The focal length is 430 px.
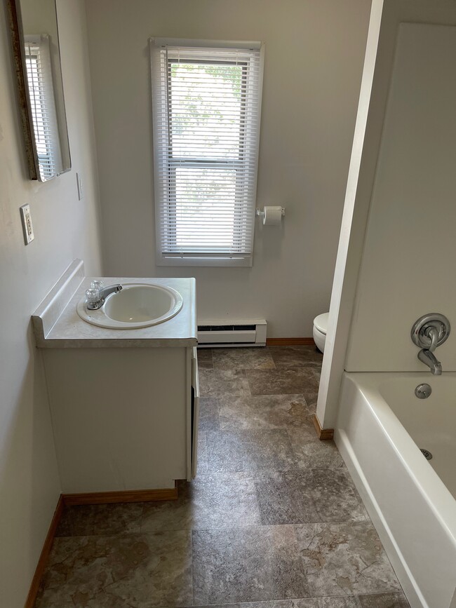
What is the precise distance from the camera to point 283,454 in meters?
2.27

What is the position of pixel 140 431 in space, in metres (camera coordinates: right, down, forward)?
(-0.37, 0.55, 1.84)

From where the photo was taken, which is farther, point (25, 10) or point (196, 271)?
point (196, 271)

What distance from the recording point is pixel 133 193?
296 centimetres

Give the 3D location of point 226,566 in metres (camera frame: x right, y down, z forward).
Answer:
(-0.01, 1.02, 1.67)

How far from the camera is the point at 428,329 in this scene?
6.91 feet

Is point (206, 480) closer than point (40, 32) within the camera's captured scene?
No

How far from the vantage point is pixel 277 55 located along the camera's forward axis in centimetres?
271

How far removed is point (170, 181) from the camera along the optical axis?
2955mm

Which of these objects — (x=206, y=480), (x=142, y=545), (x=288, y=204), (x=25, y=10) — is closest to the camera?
(x=25, y=10)

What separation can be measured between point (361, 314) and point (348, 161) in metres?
1.41

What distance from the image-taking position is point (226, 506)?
1.94 metres

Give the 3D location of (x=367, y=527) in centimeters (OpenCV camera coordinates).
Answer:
(60, 97, 187)

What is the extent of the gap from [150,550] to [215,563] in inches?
10.5

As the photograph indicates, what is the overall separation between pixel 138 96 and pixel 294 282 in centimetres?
168

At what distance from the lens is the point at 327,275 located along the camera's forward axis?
3.30m

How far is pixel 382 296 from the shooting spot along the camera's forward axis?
2041mm

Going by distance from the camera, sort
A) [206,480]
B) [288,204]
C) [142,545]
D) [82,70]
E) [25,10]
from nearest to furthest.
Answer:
1. [25,10]
2. [142,545]
3. [206,480]
4. [82,70]
5. [288,204]

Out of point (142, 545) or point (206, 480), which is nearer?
point (142, 545)

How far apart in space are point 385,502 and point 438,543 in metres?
0.38

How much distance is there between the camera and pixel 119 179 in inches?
115

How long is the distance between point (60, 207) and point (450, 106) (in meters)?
1.71

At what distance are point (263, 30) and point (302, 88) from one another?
0.41 meters
